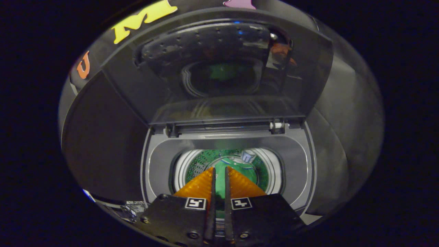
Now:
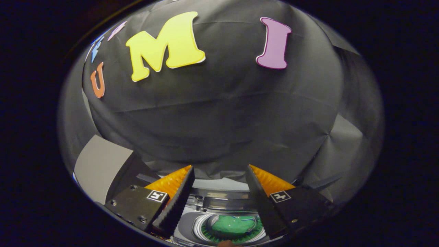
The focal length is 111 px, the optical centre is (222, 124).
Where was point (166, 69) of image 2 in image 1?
[143, 25]
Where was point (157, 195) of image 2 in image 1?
on the gripper
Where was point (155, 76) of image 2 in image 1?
[134, 33]
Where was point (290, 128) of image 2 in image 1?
hidden
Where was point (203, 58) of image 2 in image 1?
out of view
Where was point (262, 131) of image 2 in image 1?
hidden
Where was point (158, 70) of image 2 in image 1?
[137, 27]
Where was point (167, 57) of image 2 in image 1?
out of view
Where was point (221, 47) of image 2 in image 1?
out of view
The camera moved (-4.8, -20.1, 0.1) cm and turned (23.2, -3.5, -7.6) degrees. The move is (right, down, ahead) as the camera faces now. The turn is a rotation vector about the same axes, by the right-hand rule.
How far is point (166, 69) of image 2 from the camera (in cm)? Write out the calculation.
Same point in image 1: (143, 25)
Lens distortion: too large to triangulate
Estimated depth: about 32.8 cm
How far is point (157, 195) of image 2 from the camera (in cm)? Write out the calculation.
Same point in image 1: it moves with the camera, so can't triangulate
Estimated depth: about 6.0 cm
